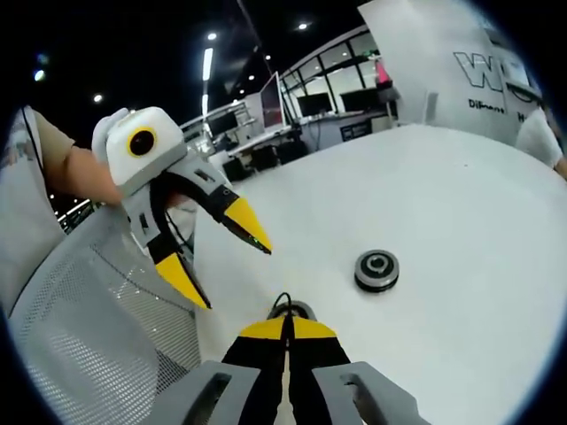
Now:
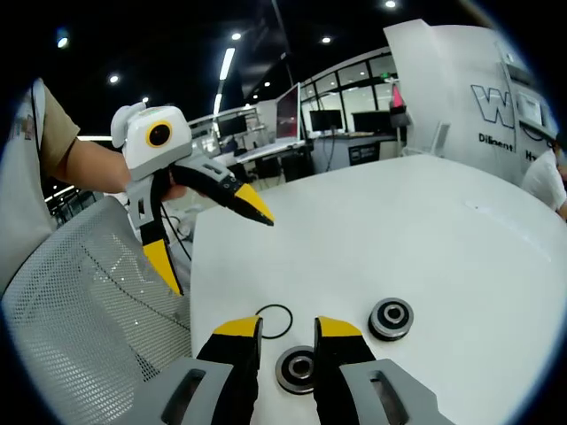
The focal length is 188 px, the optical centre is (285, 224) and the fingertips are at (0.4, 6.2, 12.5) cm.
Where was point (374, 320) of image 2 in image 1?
[357, 270]
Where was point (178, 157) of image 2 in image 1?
[170, 162]
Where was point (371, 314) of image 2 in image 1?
[356, 266]
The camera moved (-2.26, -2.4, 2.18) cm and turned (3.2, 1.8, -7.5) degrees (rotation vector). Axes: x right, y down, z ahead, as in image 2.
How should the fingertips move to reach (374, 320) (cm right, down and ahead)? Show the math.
Same point in image 1: (357, 270)
Lens distortion: too large to triangulate
Depth ≈ 13.5 cm
Right of the camera ≈ 7.7 cm
Down from the camera ≈ 8.3 cm
From the fingertips = (right, down, depth) - fingertips = (7.7, 8.3, 13.5) - (0.4, 6.2, 12.5) = (7.3, 2.1, 1.0) cm
Would closing now pinch that exact spot? no
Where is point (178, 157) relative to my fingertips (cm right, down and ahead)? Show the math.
Same point in image 1: (170, 162)
Lens distortion: too large to triangulate
Depth ≈ 17.0 cm
Right of the camera ≈ -11.6 cm
Down from the camera ≈ -7.3 cm
From the fingertips = (right, down, depth) - fingertips = (-11.6, -7.3, 17.0) - (0.4, 6.2, 12.5) = (-12.0, -13.5, 4.5) cm
Would closing now pinch that exact spot? no
